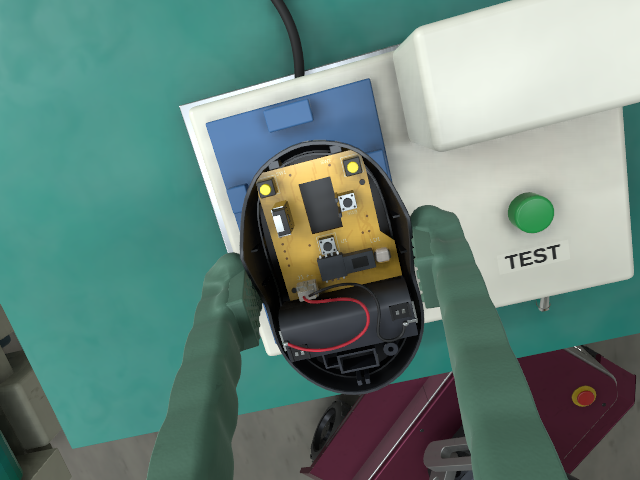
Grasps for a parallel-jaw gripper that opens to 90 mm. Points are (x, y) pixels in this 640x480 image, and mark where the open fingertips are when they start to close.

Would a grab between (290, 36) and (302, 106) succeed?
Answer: No

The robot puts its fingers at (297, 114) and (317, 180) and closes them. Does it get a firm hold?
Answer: No

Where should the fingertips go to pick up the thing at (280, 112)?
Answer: [[281, 82], [298, 147]]

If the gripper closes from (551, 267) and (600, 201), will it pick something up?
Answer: No

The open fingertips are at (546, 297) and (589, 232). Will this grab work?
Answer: No

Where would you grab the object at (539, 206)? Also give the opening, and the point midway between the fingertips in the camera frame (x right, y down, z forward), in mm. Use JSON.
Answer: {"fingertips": [[506, 245], [551, 176]], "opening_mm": 43, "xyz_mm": [115, -16, 242]}

